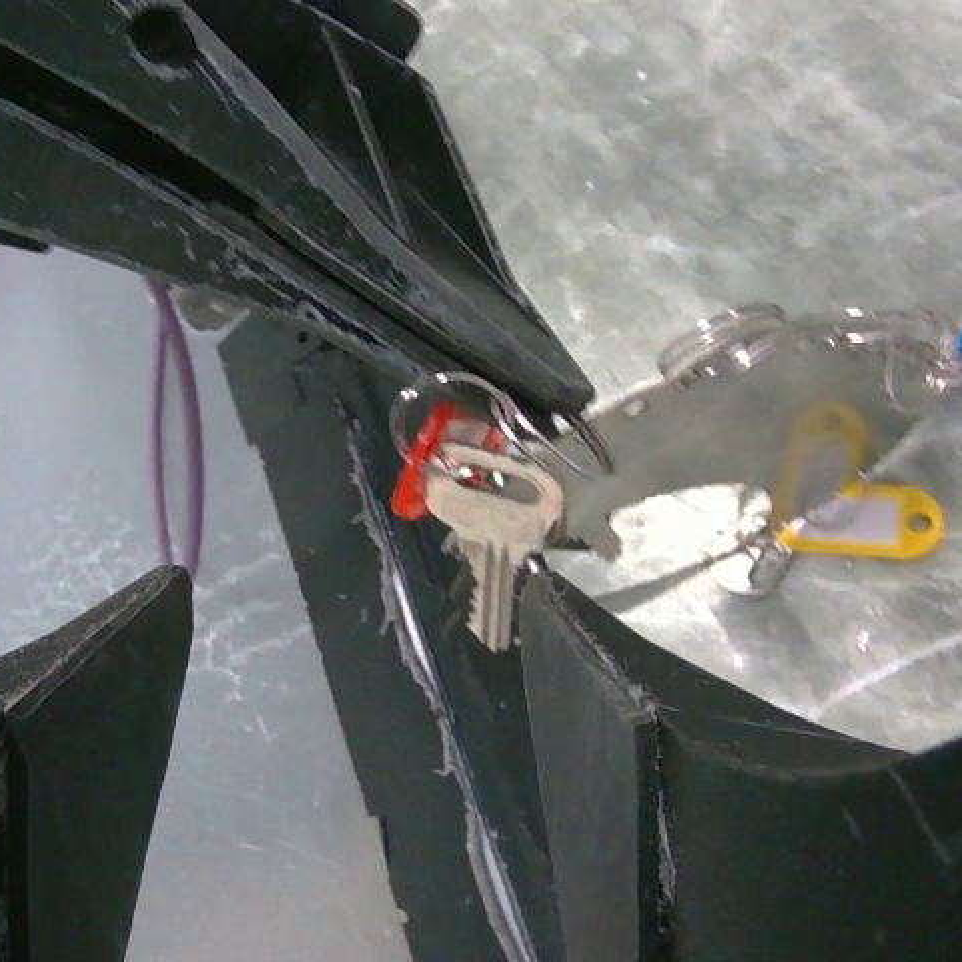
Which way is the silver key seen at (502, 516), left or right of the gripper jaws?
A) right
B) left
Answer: A)
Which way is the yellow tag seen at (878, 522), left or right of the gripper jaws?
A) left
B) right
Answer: B)
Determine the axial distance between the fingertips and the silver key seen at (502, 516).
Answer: 7mm
